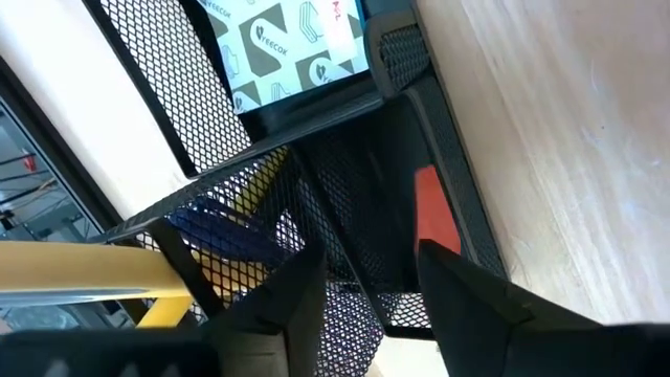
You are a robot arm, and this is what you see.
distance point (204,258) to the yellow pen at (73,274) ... 3.3 centimetres.
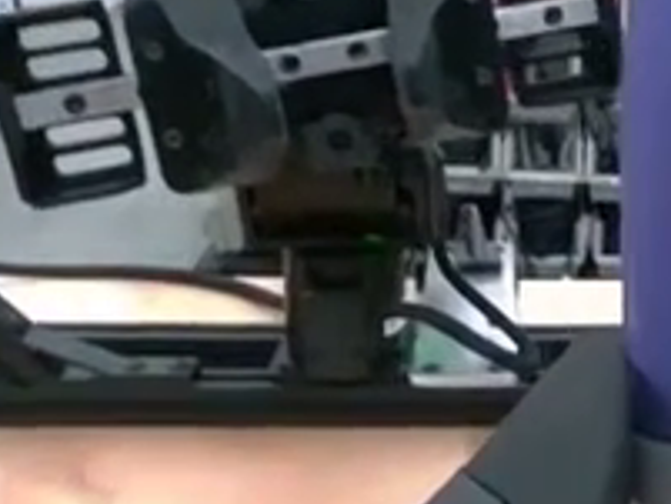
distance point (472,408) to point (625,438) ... 42.0 centimetres.
